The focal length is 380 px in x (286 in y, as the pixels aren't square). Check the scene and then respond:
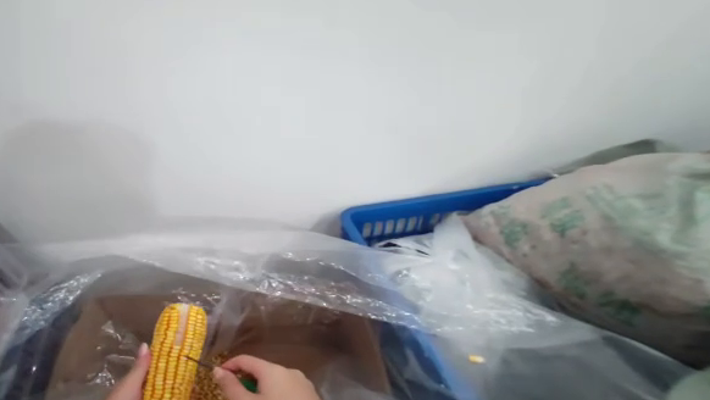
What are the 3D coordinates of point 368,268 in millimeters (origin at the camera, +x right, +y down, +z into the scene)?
(15, 126, 558)

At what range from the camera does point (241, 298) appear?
563mm

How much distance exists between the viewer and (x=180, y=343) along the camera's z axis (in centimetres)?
34.0

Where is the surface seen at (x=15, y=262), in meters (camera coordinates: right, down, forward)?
(-0.487, 0.121, 0.432)

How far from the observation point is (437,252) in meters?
0.583

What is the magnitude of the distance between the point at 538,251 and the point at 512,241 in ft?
0.109

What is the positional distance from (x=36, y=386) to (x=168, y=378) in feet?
0.979

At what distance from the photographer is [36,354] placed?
0.418 metres

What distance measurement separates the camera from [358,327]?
0.616 m

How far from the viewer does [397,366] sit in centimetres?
45.4

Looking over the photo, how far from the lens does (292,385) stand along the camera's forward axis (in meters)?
0.284

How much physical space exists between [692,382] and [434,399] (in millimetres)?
181

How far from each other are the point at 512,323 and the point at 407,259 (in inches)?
5.74

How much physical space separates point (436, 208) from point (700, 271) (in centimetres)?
32.2

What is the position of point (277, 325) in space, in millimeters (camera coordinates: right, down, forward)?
(-117, 264, 587)

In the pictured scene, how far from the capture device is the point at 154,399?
300mm

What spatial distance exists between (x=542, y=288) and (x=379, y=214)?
246 mm

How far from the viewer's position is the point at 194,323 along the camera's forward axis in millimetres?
362
